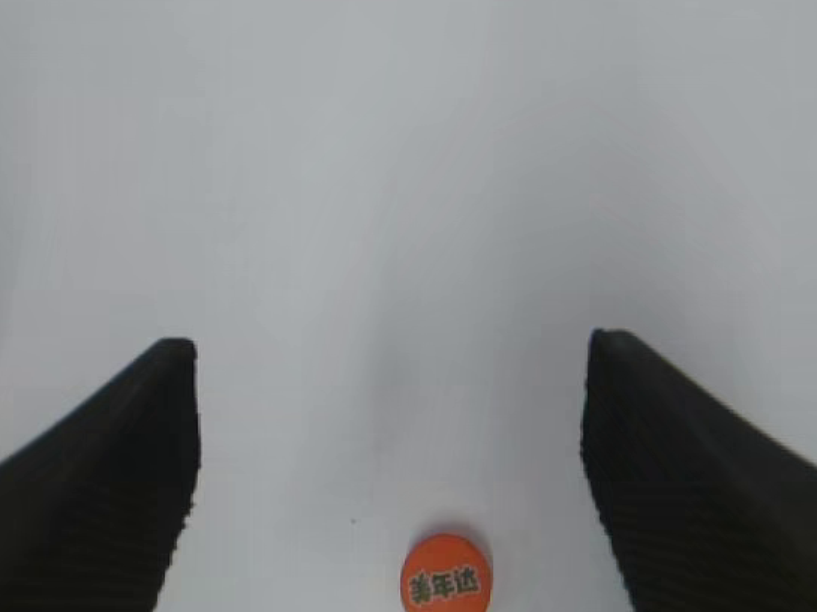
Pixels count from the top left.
> offset fingertips→the cap at (445,584), gripper frame, all three axes
Give it in cm. No need to be exact.
Right by 2 cm, then down by 12 cm, then forward by 6 cm
